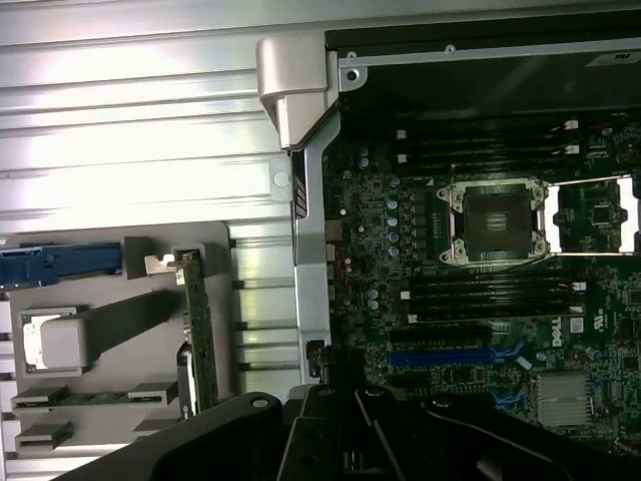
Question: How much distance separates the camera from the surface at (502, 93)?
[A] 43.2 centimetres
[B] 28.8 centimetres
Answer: B

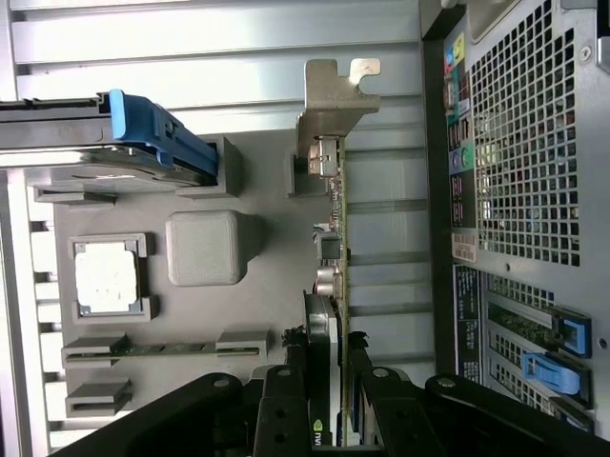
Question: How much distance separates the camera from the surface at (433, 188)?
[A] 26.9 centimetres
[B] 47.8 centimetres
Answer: A

